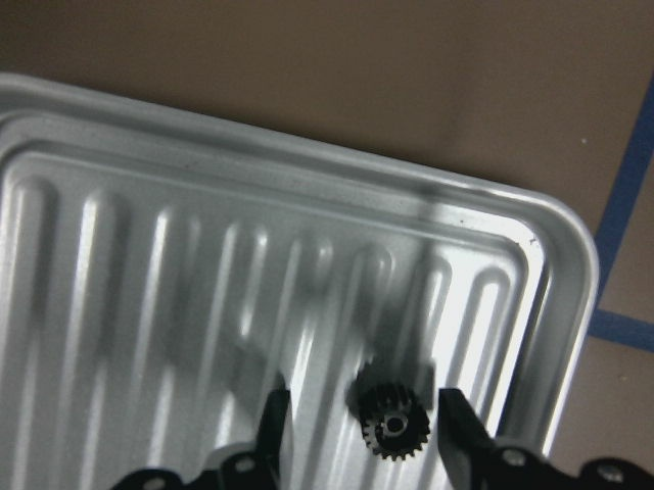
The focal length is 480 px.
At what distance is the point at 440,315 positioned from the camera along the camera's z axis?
6.22 inches

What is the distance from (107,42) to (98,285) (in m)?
0.071

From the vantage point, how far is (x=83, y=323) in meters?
0.145

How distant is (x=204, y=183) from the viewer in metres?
0.143

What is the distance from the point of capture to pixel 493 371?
0.163m

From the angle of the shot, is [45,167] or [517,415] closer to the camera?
[45,167]

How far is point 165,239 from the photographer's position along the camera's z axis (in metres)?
0.144

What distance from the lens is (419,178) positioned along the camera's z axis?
142 millimetres

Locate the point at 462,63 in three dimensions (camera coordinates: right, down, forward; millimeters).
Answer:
(42, -57, 149)

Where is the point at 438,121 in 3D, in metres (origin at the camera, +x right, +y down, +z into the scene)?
(0.035, -0.039, 0.151)

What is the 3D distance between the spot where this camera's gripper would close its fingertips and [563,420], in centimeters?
7.4

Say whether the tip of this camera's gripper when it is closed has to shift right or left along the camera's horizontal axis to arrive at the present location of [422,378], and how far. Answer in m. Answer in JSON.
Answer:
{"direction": "right", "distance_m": 0.020}

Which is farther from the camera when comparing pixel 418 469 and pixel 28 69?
pixel 418 469

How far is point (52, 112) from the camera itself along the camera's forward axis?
0.439 ft

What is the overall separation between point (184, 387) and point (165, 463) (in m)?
0.027

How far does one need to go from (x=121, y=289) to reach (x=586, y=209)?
15.3cm

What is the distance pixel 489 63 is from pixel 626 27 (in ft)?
0.157

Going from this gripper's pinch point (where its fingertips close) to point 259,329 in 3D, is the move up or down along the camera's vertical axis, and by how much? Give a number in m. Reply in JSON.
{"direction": "up", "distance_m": 0.031}

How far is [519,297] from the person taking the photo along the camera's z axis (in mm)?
160

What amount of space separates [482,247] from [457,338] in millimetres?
32

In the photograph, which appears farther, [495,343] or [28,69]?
[495,343]

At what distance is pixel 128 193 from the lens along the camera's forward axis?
0.141 metres

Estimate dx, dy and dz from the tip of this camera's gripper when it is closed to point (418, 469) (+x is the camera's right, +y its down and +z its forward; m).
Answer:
(0.019, 0.020, 0.005)

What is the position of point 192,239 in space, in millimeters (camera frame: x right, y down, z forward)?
(-42, -2, 145)

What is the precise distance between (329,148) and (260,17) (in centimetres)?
4.4
